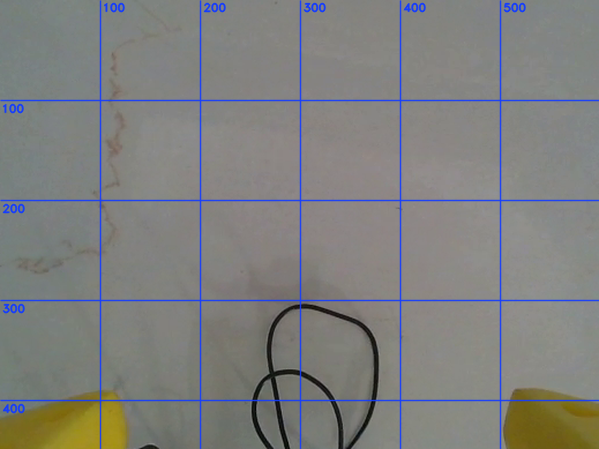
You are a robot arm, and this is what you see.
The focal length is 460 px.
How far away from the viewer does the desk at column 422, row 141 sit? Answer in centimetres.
19.6 centimeters
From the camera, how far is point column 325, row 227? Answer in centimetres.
19.0 centimeters
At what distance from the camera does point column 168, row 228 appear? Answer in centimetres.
18.7 centimeters
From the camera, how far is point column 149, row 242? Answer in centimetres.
18.6 centimeters
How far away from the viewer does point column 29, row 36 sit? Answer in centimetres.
19.5 centimeters
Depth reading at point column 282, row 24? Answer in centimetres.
20.0 centimeters
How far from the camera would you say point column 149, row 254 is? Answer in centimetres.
18.5 centimeters
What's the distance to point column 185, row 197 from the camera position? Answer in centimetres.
18.9 centimeters
